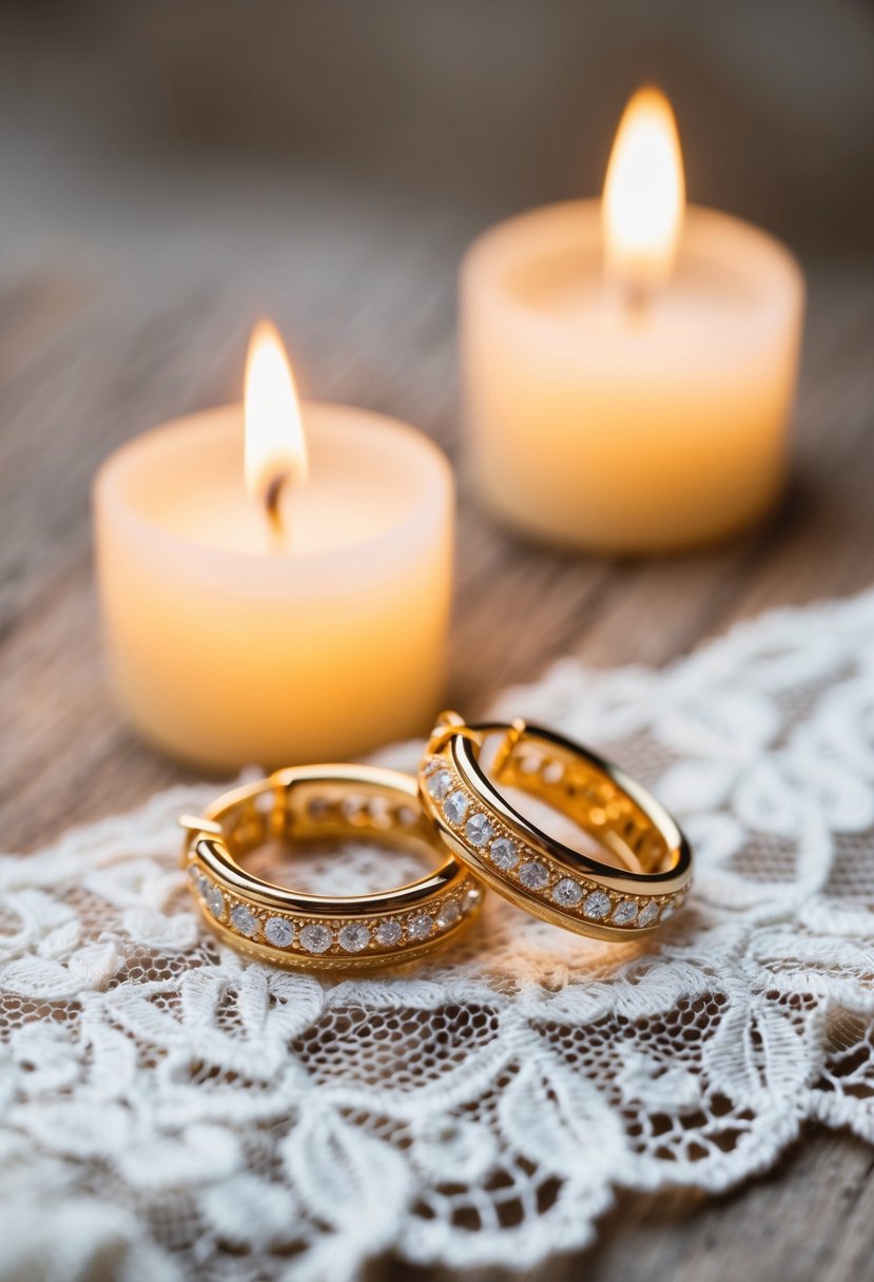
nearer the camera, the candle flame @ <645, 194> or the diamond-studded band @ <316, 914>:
The diamond-studded band
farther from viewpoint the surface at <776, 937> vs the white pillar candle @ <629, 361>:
The white pillar candle @ <629, 361>
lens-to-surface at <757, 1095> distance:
18.5 cm
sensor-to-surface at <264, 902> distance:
19.2 cm
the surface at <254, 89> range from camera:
34.4 cm
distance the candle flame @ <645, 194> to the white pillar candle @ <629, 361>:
2.3 cm
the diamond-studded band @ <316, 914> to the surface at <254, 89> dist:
18.1 cm
